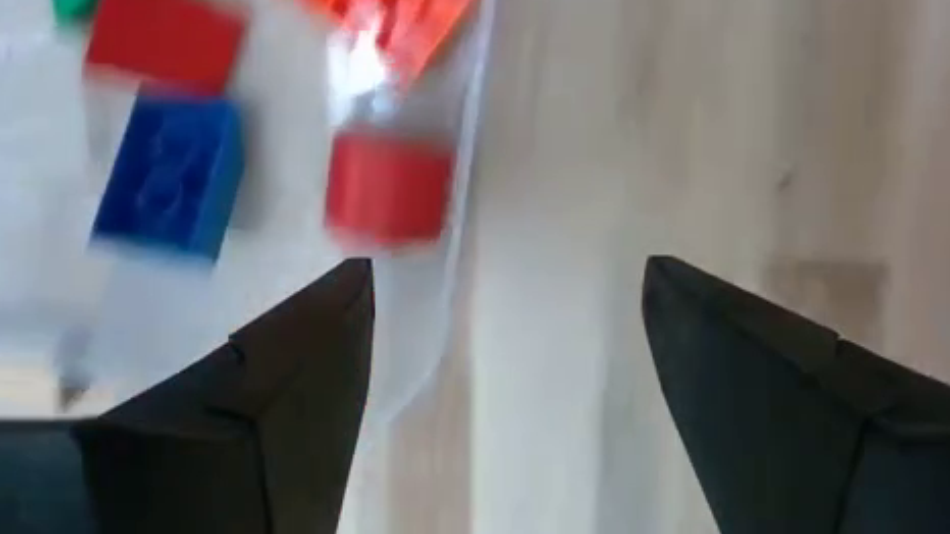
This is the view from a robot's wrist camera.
Operator: Tell me: which way should the gripper move sideways to avoid the bigger blue block at <176, 176>, left or right?
Robot: right
Operator: Does 4.1 cm of forward motion undershoot the bigger blue block at <176, 176>, in terms of where the gripper's fingertips end up? Return a boolean.
Robot: true
